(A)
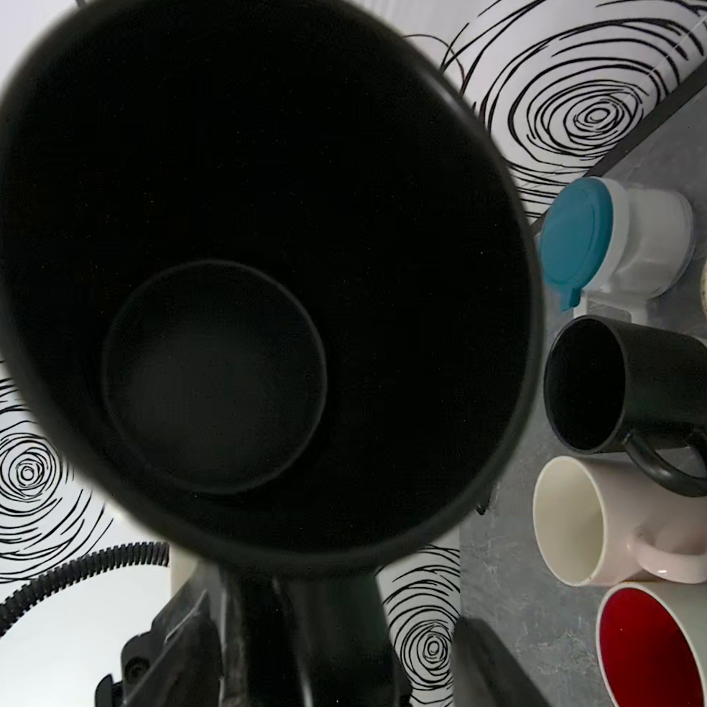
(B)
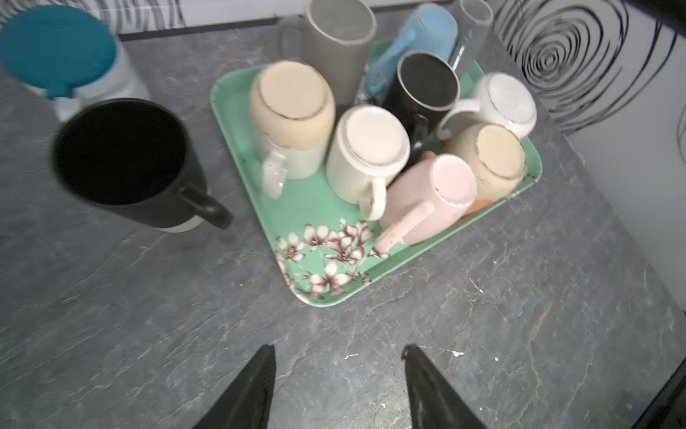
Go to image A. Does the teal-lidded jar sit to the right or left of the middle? Right
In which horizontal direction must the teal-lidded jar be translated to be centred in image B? Right
